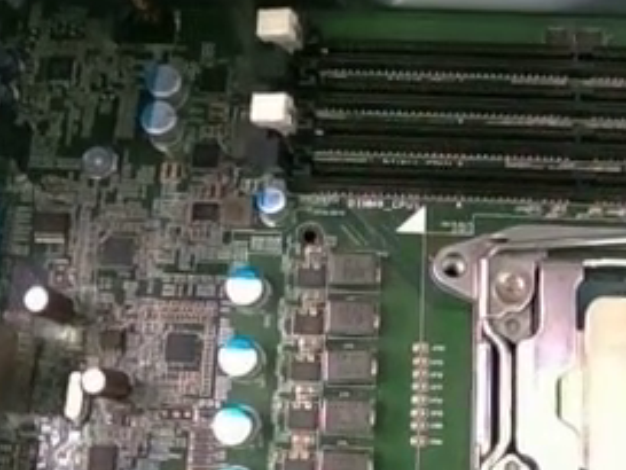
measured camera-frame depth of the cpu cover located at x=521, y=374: 0.188m
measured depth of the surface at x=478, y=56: 0.210m
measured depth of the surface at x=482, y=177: 0.203m
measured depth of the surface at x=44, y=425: 0.200m
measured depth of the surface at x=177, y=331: 0.202m
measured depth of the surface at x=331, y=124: 0.207m
